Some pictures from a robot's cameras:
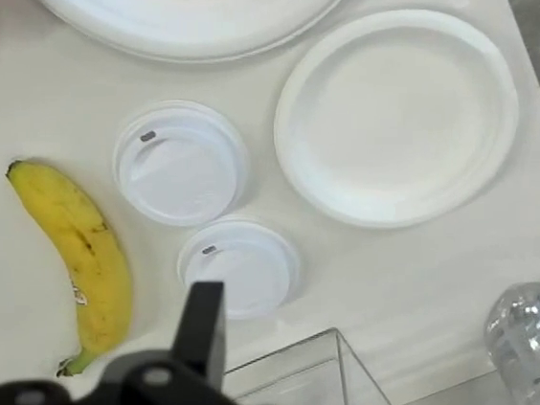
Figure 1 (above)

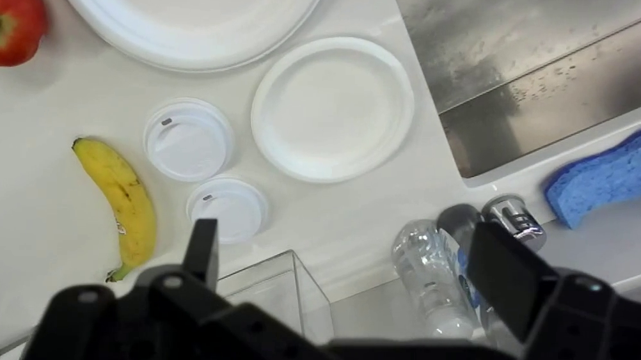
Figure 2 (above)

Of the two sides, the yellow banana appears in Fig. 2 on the left.
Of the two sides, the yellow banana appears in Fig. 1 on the left.
